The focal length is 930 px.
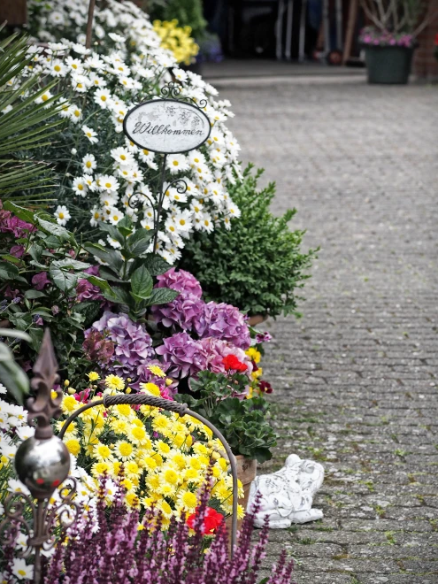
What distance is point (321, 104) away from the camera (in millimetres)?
14321

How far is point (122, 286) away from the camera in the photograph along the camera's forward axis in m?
3.69

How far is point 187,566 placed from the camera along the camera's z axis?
209 cm

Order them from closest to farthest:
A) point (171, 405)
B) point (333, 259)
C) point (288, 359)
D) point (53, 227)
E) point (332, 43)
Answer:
1. point (171, 405)
2. point (53, 227)
3. point (288, 359)
4. point (333, 259)
5. point (332, 43)

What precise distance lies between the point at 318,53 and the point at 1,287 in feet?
60.1

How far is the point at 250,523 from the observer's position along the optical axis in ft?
7.05

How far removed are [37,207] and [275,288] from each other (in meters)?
1.34

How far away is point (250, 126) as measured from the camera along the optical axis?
12.3 m

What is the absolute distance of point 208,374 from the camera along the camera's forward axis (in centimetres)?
341

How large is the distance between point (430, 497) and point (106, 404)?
1.81 metres

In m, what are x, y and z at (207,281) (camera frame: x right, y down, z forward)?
(-0.05, -0.05, 4.35)

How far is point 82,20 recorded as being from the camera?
23.9ft

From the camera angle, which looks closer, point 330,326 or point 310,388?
point 310,388

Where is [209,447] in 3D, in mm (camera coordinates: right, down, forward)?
(-32, 506, 3017)

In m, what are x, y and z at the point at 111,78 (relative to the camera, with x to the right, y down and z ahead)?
(-0.51, -1.01, 4.40)

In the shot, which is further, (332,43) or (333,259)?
(332,43)

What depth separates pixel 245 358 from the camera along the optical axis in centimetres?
377

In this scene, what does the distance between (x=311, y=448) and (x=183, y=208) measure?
1235mm

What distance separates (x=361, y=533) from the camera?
3.43m

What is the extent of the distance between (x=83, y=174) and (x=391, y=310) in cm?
276

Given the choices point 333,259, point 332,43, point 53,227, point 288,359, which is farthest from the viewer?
point 332,43

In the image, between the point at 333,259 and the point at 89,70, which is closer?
the point at 89,70

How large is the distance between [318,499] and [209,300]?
1.12 metres
